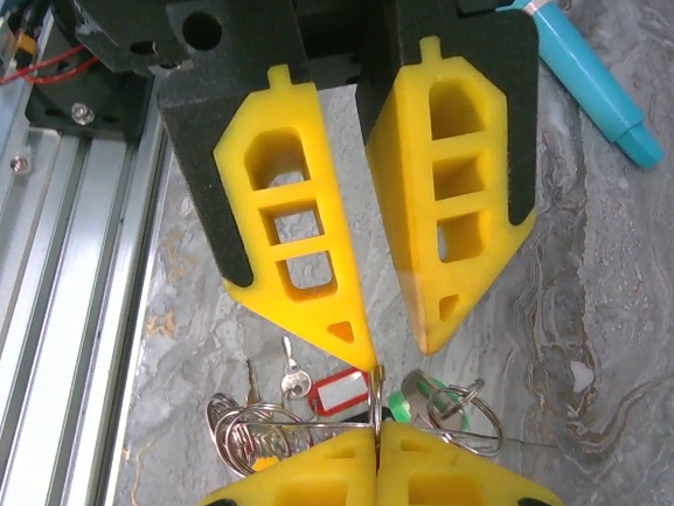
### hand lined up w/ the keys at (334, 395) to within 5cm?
Nope

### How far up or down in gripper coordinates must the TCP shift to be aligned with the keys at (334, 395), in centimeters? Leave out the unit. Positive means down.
11.3

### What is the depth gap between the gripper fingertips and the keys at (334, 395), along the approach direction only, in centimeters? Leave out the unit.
15.3

